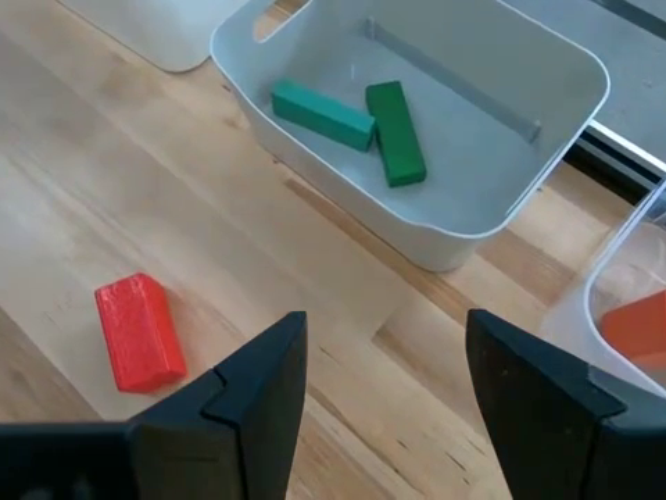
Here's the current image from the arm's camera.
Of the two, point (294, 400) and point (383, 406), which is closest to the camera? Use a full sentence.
Of point (294, 400) and point (383, 406), the lower depth value goes to point (294, 400).

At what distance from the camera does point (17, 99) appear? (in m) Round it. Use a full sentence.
Point (17, 99) lies at roughly 0.35 meters from the camera.

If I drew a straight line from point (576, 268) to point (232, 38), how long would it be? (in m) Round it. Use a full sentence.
The distance from point (576, 268) to point (232, 38) is 0.26 meters.

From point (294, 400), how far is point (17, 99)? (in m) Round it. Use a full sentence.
The real-world distance between point (294, 400) and point (17, 99) is approximately 0.38 meters.

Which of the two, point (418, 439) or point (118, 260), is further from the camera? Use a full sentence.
Depth comparison of point (418, 439) and point (118, 260): the farther is point (118, 260).

